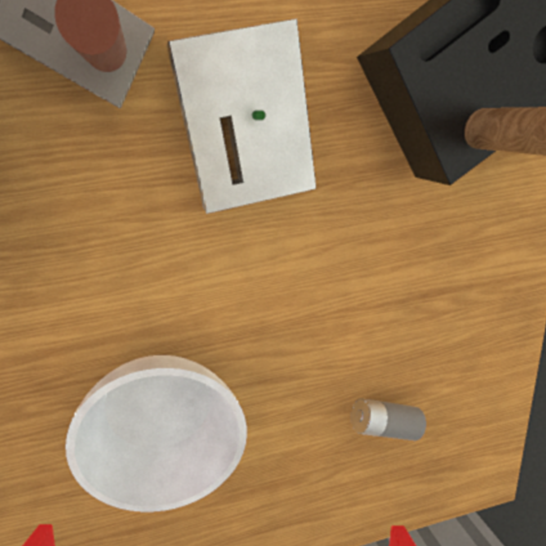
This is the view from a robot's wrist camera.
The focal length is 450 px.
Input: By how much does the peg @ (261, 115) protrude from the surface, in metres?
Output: 0.010
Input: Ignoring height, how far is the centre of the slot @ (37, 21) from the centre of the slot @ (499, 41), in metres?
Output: 0.220
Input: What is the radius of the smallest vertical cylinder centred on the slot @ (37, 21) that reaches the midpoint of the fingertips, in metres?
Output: 0.167
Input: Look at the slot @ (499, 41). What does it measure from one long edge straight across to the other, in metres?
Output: 0.007
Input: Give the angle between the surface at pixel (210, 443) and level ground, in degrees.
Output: 66
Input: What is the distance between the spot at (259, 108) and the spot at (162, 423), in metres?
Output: 0.207
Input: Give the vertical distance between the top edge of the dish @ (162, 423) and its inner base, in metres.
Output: 0.039
